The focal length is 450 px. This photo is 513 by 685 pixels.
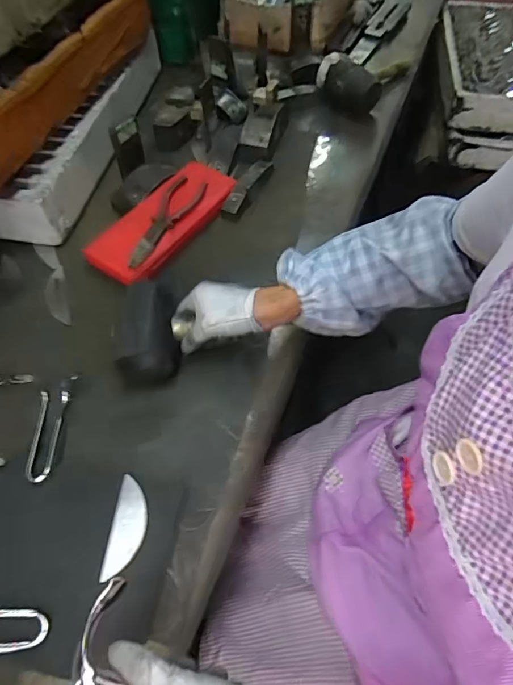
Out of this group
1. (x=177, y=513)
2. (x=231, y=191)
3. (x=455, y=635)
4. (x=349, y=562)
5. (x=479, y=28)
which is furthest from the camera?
(x=479, y=28)

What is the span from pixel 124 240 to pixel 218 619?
0.535m

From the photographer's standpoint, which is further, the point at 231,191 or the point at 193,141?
the point at 193,141

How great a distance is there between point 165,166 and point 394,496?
2.068 ft

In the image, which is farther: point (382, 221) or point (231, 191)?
point (231, 191)

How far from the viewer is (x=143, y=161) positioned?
0.765 meters

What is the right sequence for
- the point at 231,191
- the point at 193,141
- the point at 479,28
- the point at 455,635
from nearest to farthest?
the point at 455,635 → the point at 231,191 → the point at 193,141 → the point at 479,28

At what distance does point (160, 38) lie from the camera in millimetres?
950

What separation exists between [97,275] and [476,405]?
544 millimetres

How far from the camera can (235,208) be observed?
724 mm

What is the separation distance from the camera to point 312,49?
1.024 metres

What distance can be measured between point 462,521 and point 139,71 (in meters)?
0.965

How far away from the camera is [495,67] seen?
1.271 metres

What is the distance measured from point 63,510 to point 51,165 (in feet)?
1.601

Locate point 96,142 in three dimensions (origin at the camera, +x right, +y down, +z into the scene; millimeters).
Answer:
(-285, -355, 805)

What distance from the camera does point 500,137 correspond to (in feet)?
3.868

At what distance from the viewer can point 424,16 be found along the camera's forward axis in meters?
1.277

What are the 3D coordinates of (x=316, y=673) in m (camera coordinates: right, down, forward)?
(0.062, 0.340, 0.466)

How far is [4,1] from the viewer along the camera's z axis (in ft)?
1.852

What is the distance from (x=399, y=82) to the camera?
98.2 cm

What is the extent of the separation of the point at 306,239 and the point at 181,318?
10.93 inches

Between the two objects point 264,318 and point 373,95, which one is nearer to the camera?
point 264,318

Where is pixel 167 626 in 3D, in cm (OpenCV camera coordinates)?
(-8.4, 26.5, 42.5)
